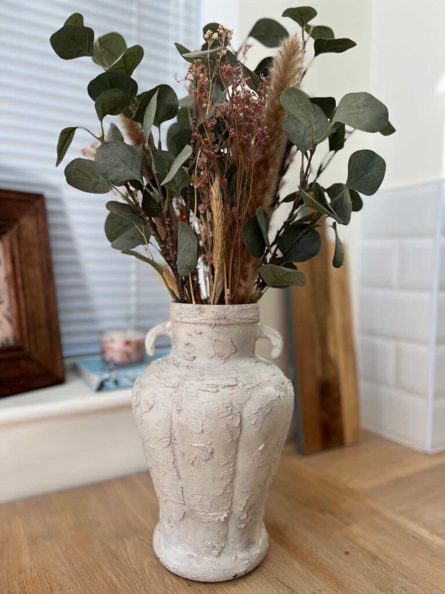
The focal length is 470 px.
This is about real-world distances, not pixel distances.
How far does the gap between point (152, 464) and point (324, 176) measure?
0.78m

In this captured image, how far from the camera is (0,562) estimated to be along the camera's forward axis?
2.11 feet

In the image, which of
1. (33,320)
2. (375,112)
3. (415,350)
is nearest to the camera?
(375,112)

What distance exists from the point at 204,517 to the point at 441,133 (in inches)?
35.8

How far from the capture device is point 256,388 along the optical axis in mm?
583

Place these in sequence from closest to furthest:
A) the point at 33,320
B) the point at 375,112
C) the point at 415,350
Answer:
the point at 375,112
the point at 33,320
the point at 415,350

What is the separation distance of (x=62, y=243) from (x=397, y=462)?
2.80 ft

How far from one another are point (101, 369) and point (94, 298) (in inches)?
7.6

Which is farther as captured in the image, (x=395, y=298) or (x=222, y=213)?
(x=395, y=298)

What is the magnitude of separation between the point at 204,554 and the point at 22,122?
33.8 inches

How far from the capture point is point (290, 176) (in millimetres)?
1055

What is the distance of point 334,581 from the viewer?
0.62m

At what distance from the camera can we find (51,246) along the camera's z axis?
1.01 m

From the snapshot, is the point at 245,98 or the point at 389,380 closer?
the point at 245,98

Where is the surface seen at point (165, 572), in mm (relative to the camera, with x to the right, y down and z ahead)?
(-77, 371, 635)

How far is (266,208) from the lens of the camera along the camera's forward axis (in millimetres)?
616

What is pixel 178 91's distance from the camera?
42.5 inches

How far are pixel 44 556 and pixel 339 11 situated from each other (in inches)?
48.3

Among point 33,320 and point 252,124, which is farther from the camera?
point 33,320

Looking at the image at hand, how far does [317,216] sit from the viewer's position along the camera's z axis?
0.62 metres

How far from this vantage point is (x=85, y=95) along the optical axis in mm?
1014

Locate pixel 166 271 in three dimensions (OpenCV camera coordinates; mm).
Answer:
(-77, -35, 646)

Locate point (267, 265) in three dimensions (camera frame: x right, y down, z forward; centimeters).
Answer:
(6, -4, 57)
